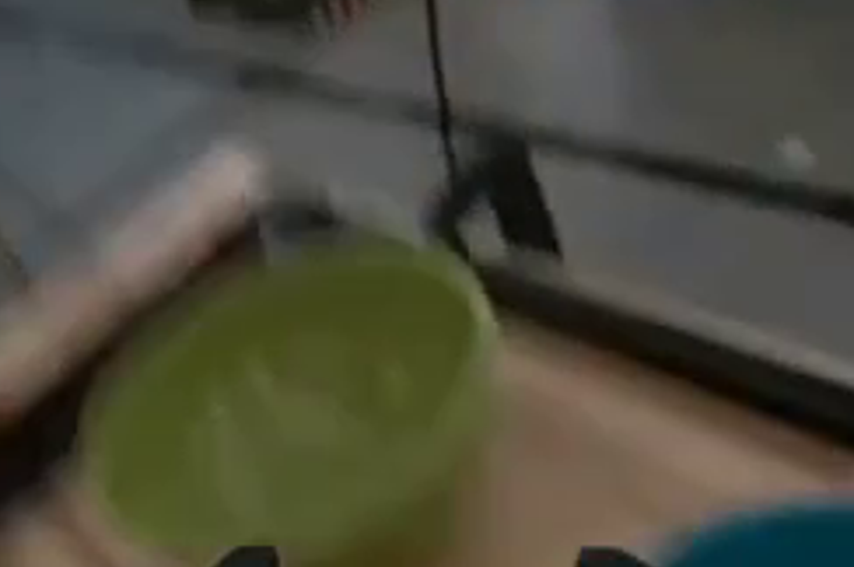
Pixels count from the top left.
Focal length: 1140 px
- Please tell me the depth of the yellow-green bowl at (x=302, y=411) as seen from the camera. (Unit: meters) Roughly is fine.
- 0.57 meters
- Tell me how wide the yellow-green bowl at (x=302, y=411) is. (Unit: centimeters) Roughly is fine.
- 18 centimeters
